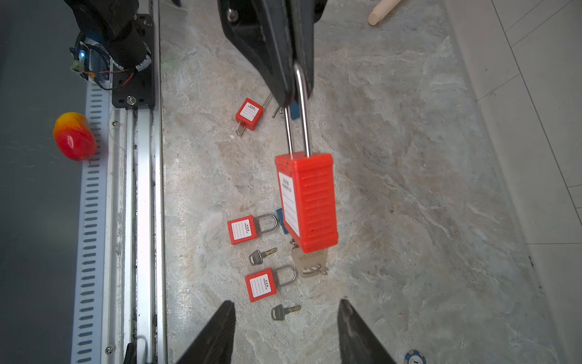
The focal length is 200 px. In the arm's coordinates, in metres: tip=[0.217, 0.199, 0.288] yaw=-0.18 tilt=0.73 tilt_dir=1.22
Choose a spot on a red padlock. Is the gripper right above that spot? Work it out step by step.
Red padlock: at (243, 231)
Spot straight below the gripper: (255, 269)
Error right in the image ≈ -0.023 m
Error up in the image ≈ 0.059 m
Image right, in the arm's axes = (cos(yaw), sin(yaw)) = (cos(-0.18), sin(-0.18)) = (0.984, -0.179)
Image up, in the arm's axes = (-sin(yaw), cos(yaw)) = (0.179, 0.984)
Move = error right * image right + error up * image up = -0.023 * (0.984, -0.179) + 0.059 * (0.179, 0.984) = (-0.012, 0.062) m
Goal = tip + move = (0.217, 0.199) + (-0.012, 0.062) = (0.205, 0.261) m
Distance to move = sqrt((-0.012)^2 + 0.062^2) = 0.063 m
Lined up (within 0.02 m)? 0.063 >= 0.02, so no
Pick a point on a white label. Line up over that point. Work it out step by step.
White label: at (288, 191)
Spot straight below the gripper: (255, 269)
Error right in the image ≈ 0.005 m
Error up in the image ≈ 0.054 m
Image right, in the arm's axes = (cos(yaw), sin(yaw)) = (cos(-0.18), sin(-0.18)) = (0.984, -0.179)
Image up, in the arm's axes = (-sin(yaw), cos(yaw)) = (0.179, 0.984)
Move = error right * image right + error up * image up = 0.005 * (0.984, -0.179) + 0.054 * (0.179, 0.984) = (0.015, 0.052) m
Goal = tip + move = (0.217, 0.199) + (0.015, 0.052) = (0.232, 0.251) m
Distance to move = sqrt(0.015^2 + 0.052^2) = 0.054 m
Lined up before the move (within 0.02 m)? 0.054 >= 0.02, so no
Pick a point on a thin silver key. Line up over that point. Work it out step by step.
Thin silver key: at (279, 311)
Spot straight below the gripper: (255, 269)
Error right in the image ≈ 0.043 m
Error up in the image ≈ -0.065 m
Image right, in the arm's axes = (cos(yaw), sin(yaw)) = (cos(-0.18), sin(-0.18)) = (0.984, -0.179)
Image up, in the arm's axes = (-sin(yaw), cos(yaw)) = (0.179, 0.984)
Move = error right * image right + error up * image up = 0.043 * (0.984, -0.179) + (-0.065) * (0.179, 0.984) = (0.031, -0.072) m
Goal = tip + move = (0.217, 0.199) + (0.031, -0.072) = (0.248, 0.127) m
Distance to move = sqrt(0.031^2 + (-0.072)^2) = 0.078 m
Lined up before the move (within 0.02 m)? 0.078 >= 0.02, so no
